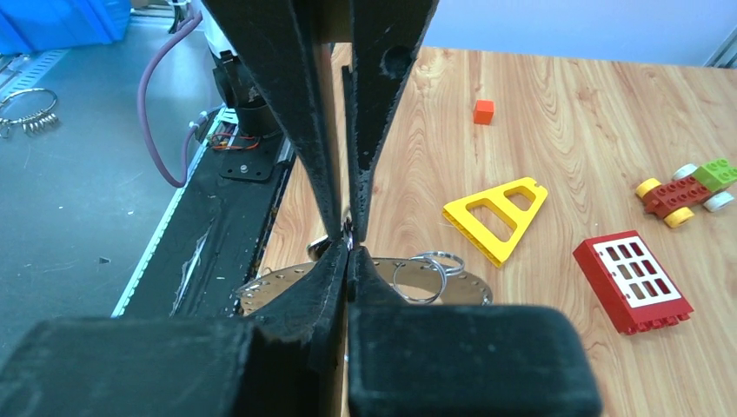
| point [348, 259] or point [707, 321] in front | point [348, 259] |
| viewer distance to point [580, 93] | 23.8 in |
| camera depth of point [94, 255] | 17.1 in |
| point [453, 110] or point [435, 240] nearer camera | point [435, 240] |
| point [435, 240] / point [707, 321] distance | 11.5 in |
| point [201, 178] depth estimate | 19.7 in |
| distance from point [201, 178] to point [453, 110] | 15.1 in |
